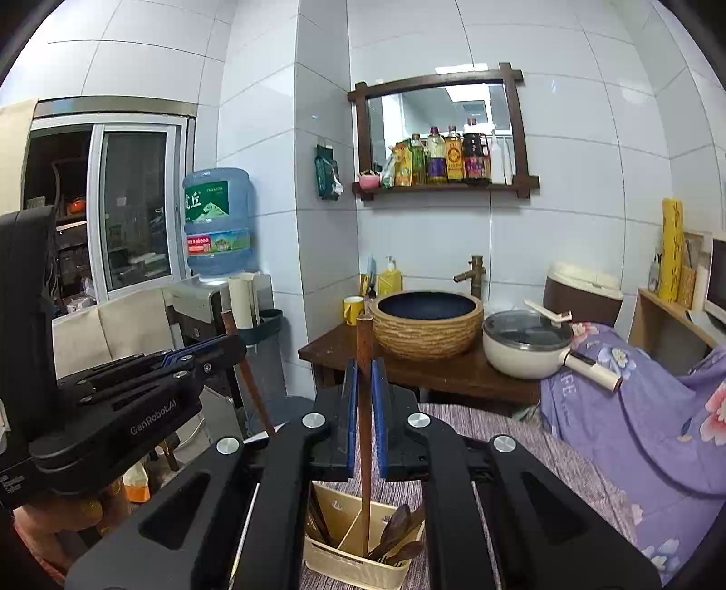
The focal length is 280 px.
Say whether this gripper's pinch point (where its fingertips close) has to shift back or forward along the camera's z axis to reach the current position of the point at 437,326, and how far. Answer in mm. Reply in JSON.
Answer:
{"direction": "forward", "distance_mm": 620}

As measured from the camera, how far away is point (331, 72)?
3.119 ft

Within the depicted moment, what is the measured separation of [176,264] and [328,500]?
3.660 feet

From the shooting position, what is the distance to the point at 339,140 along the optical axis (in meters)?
1.072

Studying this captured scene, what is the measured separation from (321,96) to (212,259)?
76.3 centimetres

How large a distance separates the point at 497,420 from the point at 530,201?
80.5 centimetres

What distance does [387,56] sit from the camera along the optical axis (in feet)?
3.140

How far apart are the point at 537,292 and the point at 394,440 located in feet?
3.651

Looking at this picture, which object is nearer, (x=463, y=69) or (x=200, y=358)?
(x=200, y=358)

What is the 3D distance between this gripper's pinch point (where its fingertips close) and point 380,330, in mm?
730

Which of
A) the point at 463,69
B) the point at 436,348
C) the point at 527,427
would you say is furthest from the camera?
the point at 463,69

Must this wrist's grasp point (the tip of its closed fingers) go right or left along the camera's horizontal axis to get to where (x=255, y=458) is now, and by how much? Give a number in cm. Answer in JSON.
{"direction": "left", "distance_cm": 3.1}

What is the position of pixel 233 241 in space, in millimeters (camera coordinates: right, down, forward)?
(-451, -178, 886)

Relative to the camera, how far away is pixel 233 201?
0.862 m

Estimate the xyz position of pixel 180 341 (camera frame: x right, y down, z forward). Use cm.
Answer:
(-76.7, 20.5, 98.5)

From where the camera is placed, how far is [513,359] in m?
0.635

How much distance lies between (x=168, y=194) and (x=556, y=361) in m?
1.477

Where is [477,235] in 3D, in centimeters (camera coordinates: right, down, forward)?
(45.0, -22.5, 102.1)

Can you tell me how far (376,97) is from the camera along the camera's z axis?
1.047 metres

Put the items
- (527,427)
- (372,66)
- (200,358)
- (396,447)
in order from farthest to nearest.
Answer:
(372,66) → (527,427) → (200,358) → (396,447)

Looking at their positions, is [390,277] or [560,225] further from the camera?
[390,277]

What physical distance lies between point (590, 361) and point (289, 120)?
118.3 centimetres

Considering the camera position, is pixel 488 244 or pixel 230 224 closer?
pixel 230 224

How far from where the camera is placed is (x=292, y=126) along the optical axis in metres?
0.832

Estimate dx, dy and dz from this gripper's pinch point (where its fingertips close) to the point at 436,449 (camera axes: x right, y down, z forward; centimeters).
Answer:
(1.9, 0.6, -6.4)

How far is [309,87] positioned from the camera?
33.61 inches

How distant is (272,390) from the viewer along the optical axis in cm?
108.2
